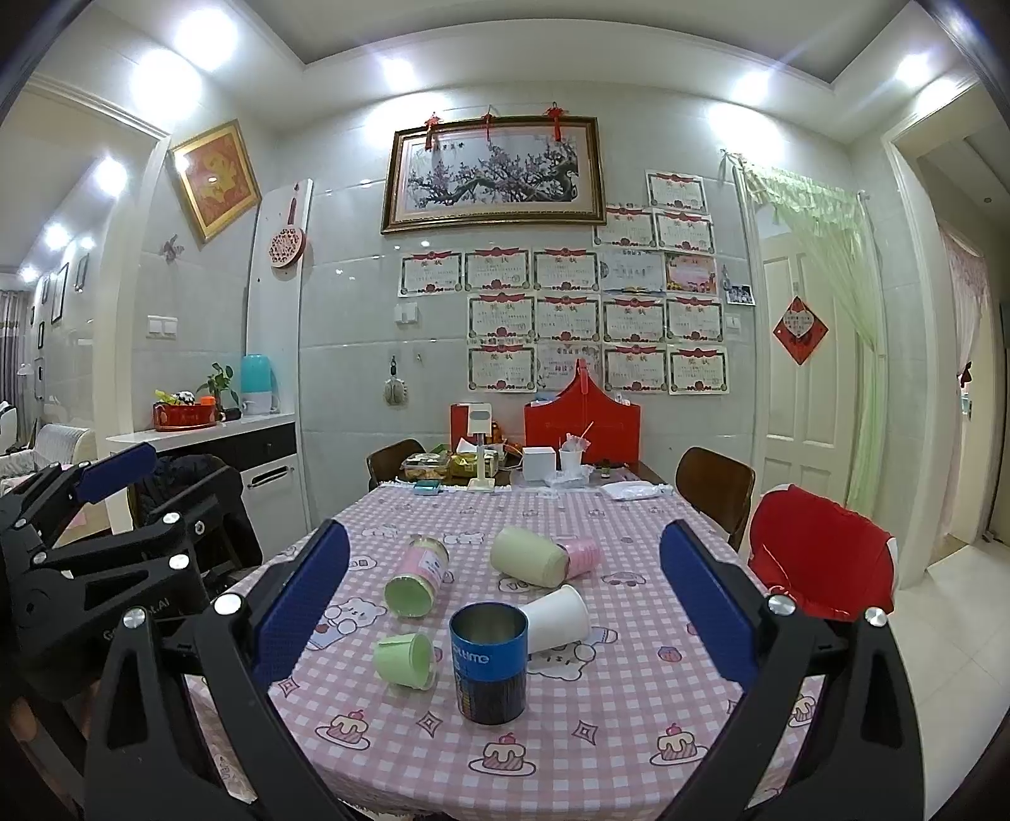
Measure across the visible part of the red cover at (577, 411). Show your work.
True size ≈ 41.8 cm
Endpoints: (524, 411), (640, 411)
Size in pixels = 640 - 524 = 116 px
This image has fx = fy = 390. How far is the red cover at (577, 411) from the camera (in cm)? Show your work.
Distance = focal length · true size / size in pixels = 390 · 41.8 / 116 = 140.5 cm
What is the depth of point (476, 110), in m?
1.489
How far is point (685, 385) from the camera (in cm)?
150.2
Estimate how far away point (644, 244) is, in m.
1.468
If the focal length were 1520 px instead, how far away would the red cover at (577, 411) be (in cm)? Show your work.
Distance = focal length · true size / size in pixels = 1520 · 41.8 / 116 = 547.7 cm
